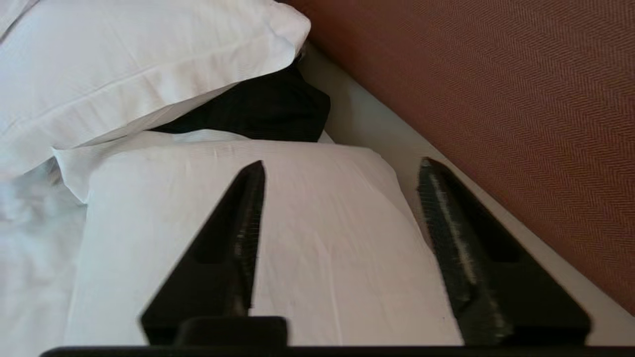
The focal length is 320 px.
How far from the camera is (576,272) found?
0.383m

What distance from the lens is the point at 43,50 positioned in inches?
15.45

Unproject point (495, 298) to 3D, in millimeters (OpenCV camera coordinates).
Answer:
(37, 25, 67)

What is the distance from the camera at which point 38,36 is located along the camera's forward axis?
394 mm

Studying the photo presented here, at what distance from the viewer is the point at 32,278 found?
15.50 inches

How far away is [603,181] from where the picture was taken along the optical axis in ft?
1.051

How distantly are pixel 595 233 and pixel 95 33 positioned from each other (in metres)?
0.634

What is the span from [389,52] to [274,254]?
0.376 m

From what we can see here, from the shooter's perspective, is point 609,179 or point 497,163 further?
point 497,163

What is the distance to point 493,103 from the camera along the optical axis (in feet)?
1.249

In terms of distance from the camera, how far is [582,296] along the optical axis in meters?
0.379

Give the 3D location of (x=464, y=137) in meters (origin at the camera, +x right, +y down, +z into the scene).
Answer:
(0.202, -0.060, 0.439)

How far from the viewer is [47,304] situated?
0.377 m

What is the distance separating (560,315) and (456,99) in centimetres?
40.9

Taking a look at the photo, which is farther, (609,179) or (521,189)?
(521,189)

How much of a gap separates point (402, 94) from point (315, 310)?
380mm

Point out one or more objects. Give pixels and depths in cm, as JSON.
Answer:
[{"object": "dark cloth", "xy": [263, 109], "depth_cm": 59.2}]

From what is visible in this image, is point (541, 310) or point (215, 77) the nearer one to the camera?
point (541, 310)
